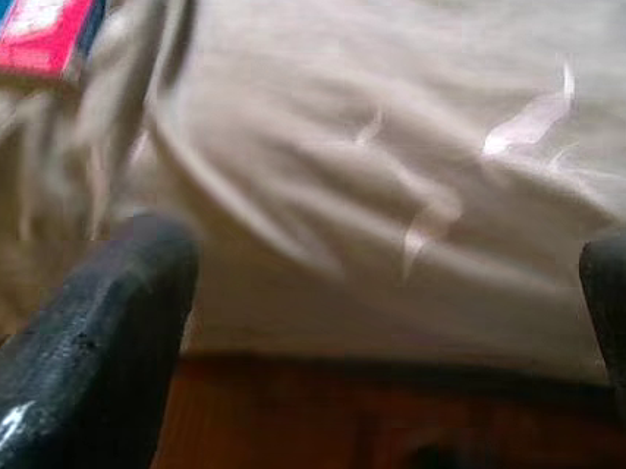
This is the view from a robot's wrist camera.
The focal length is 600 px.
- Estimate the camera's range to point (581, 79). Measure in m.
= 0.259
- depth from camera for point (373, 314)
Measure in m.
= 0.311
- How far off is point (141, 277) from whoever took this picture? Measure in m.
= 0.077
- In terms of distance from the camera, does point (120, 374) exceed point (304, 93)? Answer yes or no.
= No.
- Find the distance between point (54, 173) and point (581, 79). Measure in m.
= 0.253
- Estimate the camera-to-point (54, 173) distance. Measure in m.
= 0.297
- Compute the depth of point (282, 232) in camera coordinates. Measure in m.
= 0.284
